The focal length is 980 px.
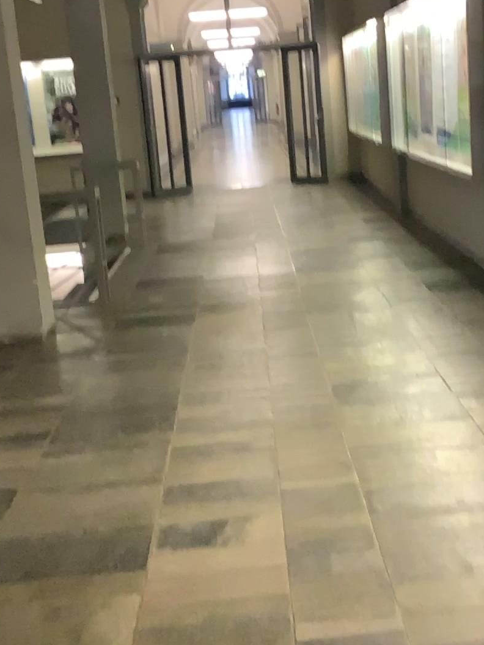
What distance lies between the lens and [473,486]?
11.8ft

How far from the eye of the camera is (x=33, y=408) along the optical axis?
4795 mm

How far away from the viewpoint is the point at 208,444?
165 inches

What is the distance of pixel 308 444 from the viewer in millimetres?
4107

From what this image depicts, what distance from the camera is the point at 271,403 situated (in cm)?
456

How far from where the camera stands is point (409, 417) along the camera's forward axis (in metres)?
4.28

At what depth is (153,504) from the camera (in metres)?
3.69

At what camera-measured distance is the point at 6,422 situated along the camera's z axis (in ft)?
15.3
